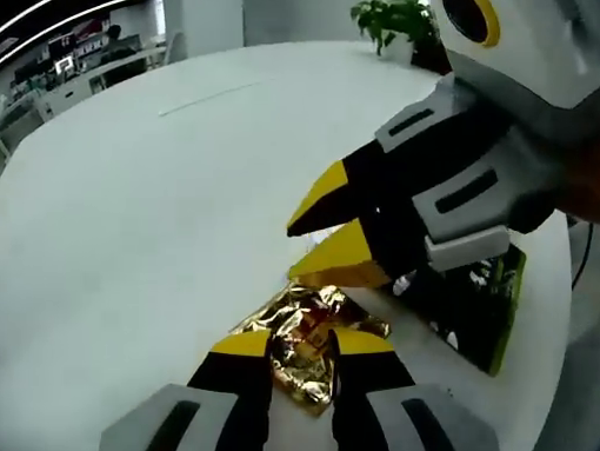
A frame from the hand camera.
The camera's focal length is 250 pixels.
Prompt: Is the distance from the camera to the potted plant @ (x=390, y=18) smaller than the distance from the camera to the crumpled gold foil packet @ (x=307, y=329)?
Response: No.

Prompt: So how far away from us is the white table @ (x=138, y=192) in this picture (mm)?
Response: 201 mm.

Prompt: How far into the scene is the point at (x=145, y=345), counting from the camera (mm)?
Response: 112 mm.

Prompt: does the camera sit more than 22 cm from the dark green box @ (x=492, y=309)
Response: No.

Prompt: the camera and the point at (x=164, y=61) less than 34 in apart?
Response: No.

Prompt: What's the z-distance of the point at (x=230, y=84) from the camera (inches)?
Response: 17 in.

